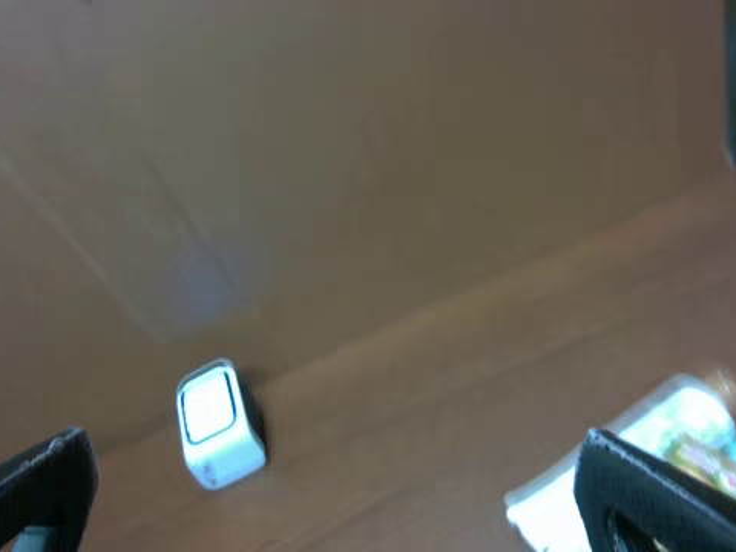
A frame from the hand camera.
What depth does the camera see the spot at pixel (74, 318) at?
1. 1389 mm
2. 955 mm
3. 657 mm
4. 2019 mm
3.
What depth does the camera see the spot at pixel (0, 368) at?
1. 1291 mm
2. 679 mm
2.
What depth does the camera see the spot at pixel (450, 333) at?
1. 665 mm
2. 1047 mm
1.
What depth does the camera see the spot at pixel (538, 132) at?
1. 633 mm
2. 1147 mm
1.
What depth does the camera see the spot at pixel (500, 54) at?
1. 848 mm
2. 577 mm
2.
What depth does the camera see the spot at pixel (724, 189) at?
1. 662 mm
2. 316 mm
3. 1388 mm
1.
